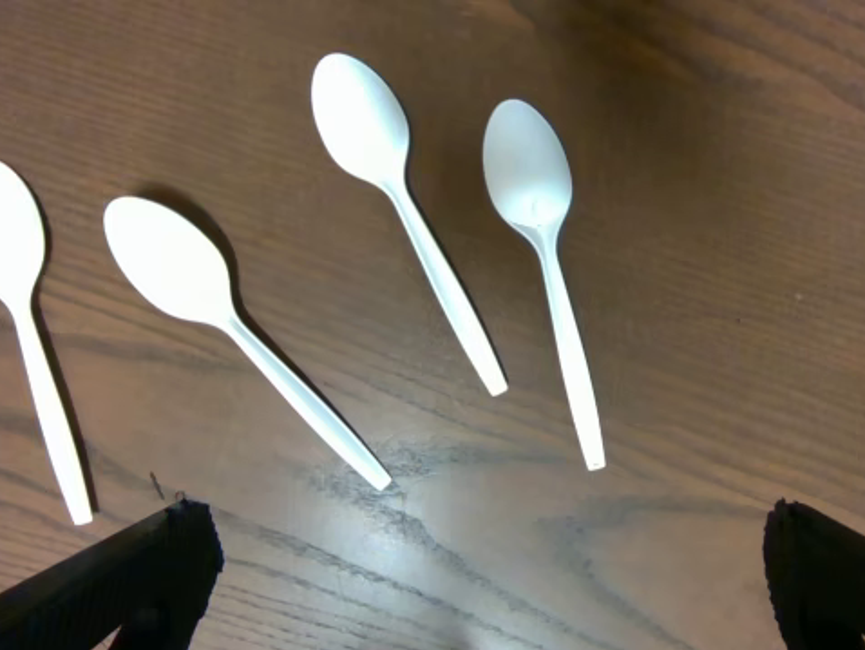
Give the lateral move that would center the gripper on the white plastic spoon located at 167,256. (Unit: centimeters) Just about 13.9 centimeters to the left.
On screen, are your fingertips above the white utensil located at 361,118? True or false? False.
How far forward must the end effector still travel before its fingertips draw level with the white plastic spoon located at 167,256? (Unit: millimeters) Estimated 173 millimeters.
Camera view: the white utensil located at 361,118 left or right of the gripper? Left, that's it.
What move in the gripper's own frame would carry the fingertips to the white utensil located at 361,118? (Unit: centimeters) Move 5.4 centimeters to the left, 4.1 centimeters up and 20.1 centimeters forward.
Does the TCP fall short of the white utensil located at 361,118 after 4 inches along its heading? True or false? true
